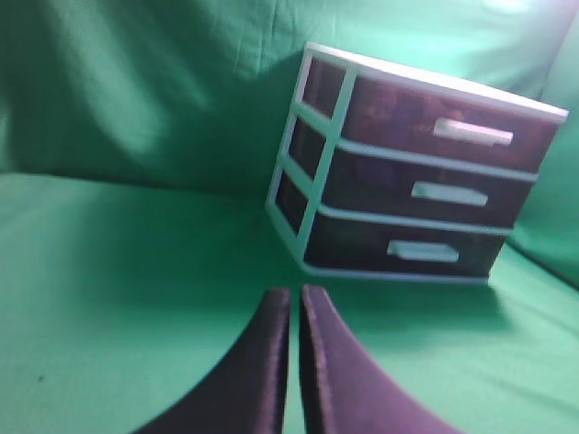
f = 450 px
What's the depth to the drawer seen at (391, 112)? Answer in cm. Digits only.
56.1

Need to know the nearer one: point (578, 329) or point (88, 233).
point (88, 233)

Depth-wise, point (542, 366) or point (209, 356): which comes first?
point (209, 356)

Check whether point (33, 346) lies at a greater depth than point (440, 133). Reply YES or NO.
NO.

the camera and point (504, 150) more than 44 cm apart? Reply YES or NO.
YES.

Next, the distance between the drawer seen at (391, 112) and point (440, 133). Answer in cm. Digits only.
7.7

